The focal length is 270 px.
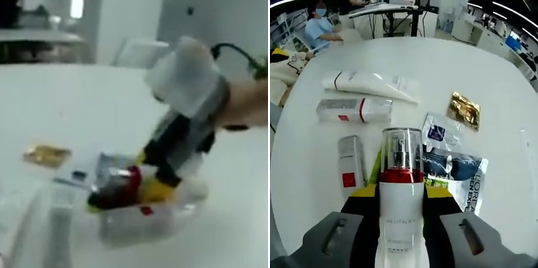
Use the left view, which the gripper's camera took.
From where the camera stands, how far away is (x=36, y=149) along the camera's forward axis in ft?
1.47

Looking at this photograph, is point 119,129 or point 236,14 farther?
point 236,14

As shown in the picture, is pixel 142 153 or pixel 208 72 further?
pixel 142 153

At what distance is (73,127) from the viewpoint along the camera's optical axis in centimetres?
55.7

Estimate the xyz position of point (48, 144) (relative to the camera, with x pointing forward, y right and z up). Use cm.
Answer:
(47.3, -15.3, -1.6)

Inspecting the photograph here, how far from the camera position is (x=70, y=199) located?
0.34 metres

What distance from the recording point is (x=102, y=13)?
8.977ft

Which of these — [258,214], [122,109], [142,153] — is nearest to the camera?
[142,153]

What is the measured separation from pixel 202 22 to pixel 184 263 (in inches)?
137.09

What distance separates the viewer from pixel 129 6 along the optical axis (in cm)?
285.8

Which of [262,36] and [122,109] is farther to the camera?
[262,36]

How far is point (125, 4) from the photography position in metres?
2.82

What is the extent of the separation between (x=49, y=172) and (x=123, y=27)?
2.83 m

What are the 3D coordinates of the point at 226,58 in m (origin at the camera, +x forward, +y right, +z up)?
(3.068, 1.120, 0.922)

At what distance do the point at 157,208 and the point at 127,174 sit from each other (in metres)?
0.06

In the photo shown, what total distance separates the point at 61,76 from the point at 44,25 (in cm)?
309.1

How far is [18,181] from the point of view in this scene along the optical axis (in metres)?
0.36

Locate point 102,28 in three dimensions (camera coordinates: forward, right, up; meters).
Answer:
(2.814, -0.294, 1.148)

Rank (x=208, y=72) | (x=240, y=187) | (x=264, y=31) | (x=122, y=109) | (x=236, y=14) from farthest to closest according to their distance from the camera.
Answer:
(x=236, y=14)
(x=264, y=31)
(x=122, y=109)
(x=240, y=187)
(x=208, y=72)

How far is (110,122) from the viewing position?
0.62 meters

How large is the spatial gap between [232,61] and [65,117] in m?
2.86

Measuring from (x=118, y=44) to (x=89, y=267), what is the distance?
2981 mm

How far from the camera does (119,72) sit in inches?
45.07
